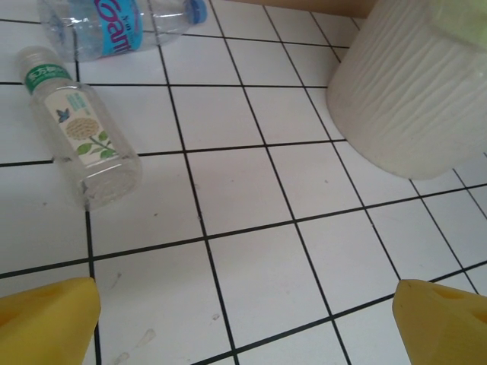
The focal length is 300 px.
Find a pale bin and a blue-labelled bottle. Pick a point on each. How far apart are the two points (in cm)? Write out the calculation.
Pale bin: at (403, 91), depth ≈ 32.0 cm
Blue-labelled bottle: at (114, 19), depth ≈ 31.1 cm
Difference across the image ≈ 31.5 cm
Depth difference = 32.0 - 31.1 = 0.9 cm
Total distance = √(difference across the image² + depth difference²) = √(31.5² + 0.9²) = 31.5 cm
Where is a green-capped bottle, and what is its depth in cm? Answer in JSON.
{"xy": [80, 137], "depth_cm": 23.6}
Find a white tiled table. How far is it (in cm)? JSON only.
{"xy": [251, 198], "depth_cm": 32.4}
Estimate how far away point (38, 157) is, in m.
0.28
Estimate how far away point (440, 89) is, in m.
0.29
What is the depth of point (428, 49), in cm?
28.1
